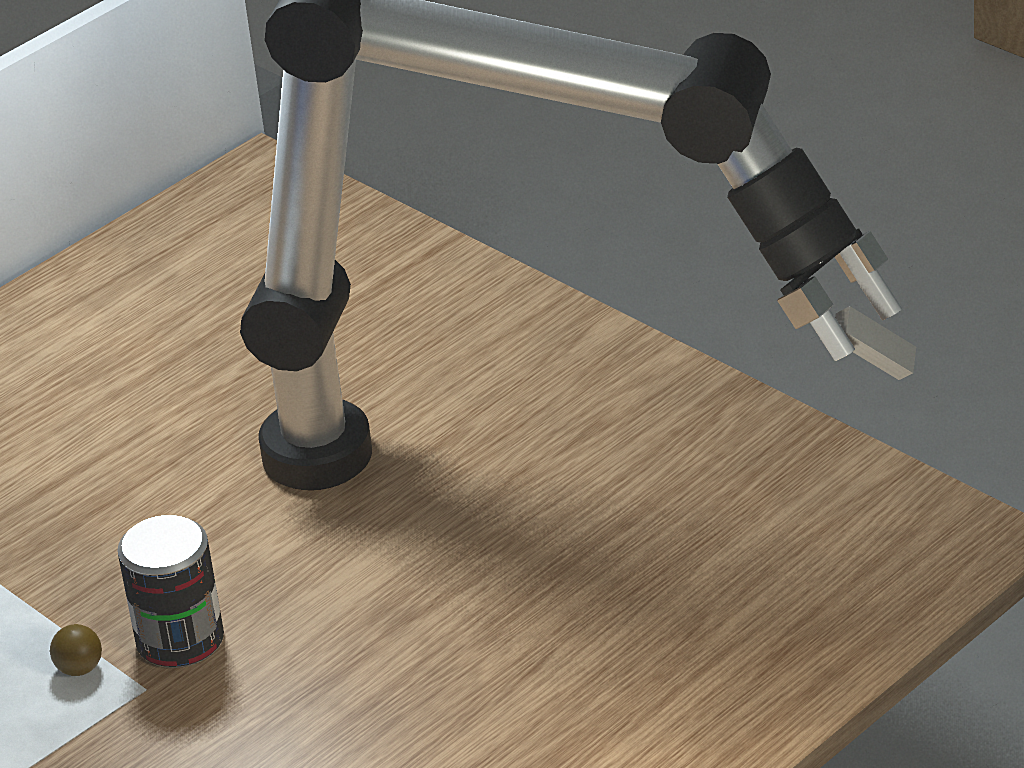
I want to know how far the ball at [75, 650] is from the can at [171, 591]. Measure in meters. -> 0.10 m
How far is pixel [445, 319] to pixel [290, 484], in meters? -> 0.28 m
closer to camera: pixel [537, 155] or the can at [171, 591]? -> the can at [171, 591]
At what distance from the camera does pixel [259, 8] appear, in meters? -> 4.91 m
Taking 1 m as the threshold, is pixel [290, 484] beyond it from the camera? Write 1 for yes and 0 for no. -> 1
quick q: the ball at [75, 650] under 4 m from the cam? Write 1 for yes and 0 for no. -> 1
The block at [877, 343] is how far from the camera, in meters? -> 2.66 m
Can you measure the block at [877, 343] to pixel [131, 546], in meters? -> 0.63 m
